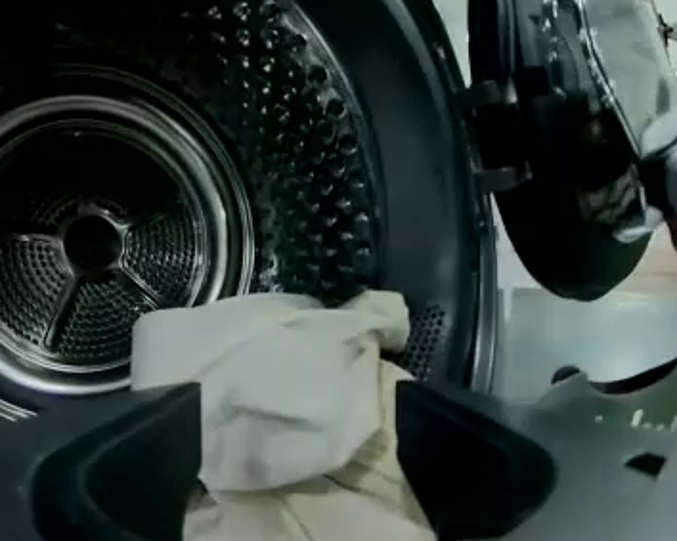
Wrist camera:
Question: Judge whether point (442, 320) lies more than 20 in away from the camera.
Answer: no

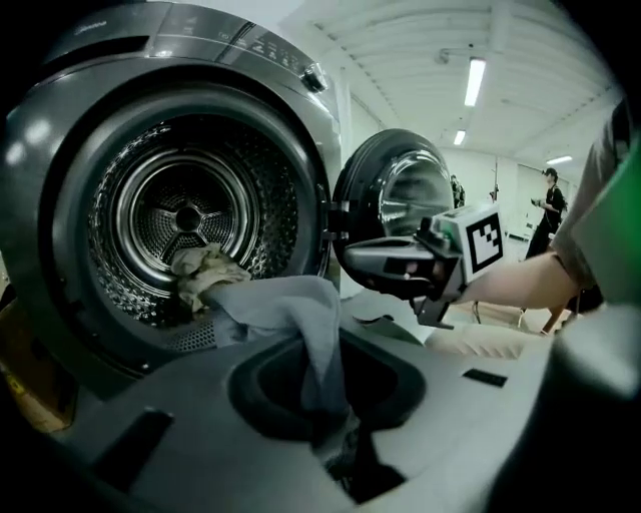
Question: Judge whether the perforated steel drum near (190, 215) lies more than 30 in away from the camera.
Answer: no

